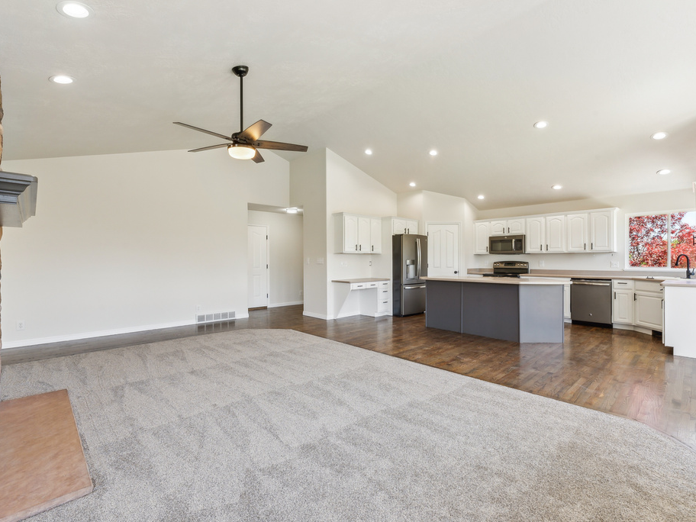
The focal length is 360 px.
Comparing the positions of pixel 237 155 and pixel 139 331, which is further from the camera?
pixel 139 331

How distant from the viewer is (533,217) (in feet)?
23.8

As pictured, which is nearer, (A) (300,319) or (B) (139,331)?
(B) (139,331)

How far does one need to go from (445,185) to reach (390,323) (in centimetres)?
305

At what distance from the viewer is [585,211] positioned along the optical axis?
6.68 m

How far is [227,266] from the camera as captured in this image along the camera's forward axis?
22.4 ft

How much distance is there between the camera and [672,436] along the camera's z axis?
7.91ft

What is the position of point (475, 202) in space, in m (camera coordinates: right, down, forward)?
(2.82, -1.29, 8.11)

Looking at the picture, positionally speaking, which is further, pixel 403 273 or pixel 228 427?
pixel 403 273

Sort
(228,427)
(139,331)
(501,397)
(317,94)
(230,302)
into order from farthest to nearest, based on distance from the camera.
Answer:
(230,302), (139,331), (317,94), (501,397), (228,427)

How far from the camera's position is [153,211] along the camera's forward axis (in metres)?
6.03

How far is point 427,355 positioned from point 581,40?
361 cm

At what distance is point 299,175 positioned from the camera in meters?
7.60

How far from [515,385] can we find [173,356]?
377cm

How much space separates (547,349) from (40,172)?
729cm

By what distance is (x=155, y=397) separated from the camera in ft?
10.1

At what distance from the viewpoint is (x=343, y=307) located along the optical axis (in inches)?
283

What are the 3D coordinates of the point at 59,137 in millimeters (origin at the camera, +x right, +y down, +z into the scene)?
(-3486, -1490, 4365)

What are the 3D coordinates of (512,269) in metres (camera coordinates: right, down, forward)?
(3.37, 0.17, 7.51)

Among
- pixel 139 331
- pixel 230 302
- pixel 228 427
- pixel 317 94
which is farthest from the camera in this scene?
pixel 230 302

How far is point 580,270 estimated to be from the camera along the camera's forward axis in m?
6.99

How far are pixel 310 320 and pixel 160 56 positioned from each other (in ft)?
15.7

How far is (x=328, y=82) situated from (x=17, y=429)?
443cm
